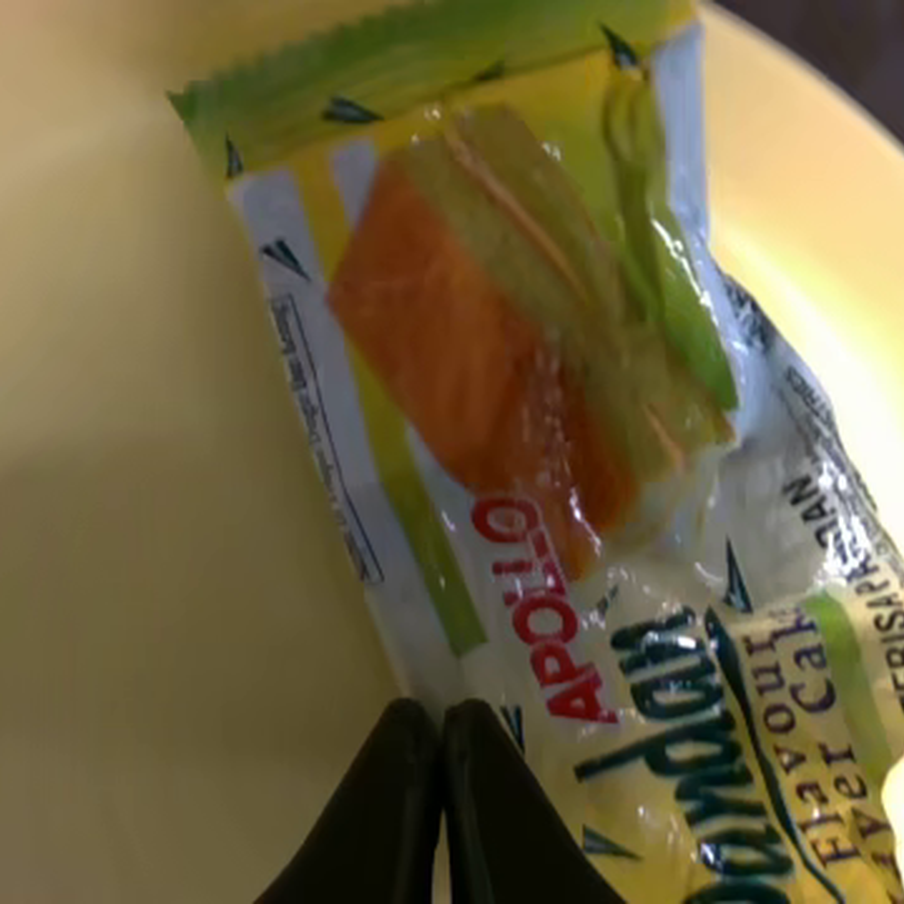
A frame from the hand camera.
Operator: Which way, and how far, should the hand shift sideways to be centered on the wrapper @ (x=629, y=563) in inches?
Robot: right: 0.9
